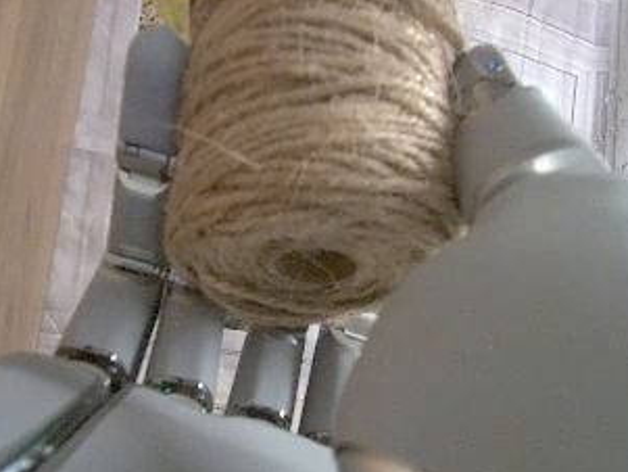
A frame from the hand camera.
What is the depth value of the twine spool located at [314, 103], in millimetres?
91 millimetres.

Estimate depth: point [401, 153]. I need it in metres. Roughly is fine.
0.09 metres.

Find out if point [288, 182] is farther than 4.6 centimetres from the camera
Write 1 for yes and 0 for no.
1

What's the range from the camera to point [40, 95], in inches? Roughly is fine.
16 inches.

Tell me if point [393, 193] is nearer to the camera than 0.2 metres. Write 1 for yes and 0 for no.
1

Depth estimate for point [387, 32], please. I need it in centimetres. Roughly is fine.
10 centimetres.

